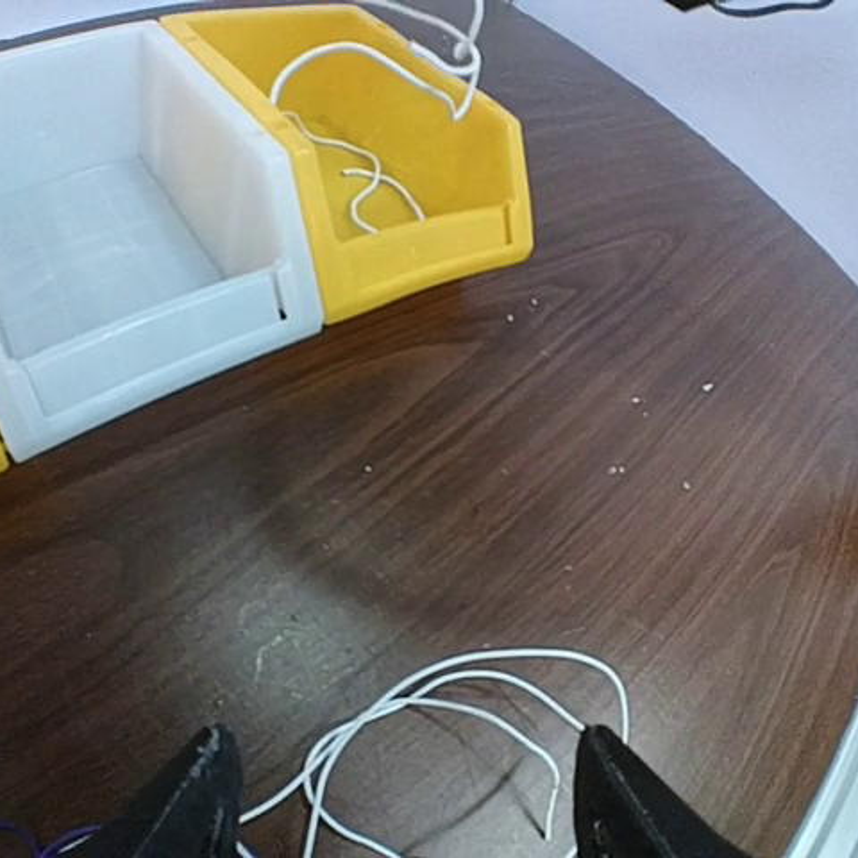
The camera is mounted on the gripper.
Can you confirm the yellow plastic bin near 463,168 lies to the right of the end effector? True or false?

true

To reach the white plastic bin near 118,215, how far do I go left or right, up or down, forward or back, in cm? A rough figure will do.

14 centimetres left, 8 centimetres up, 21 centimetres forward

How much more forward travel do the fingers need to be level with the yellow plastic bin near 463,168, in cm? A rough figure will do.

25 centimetres

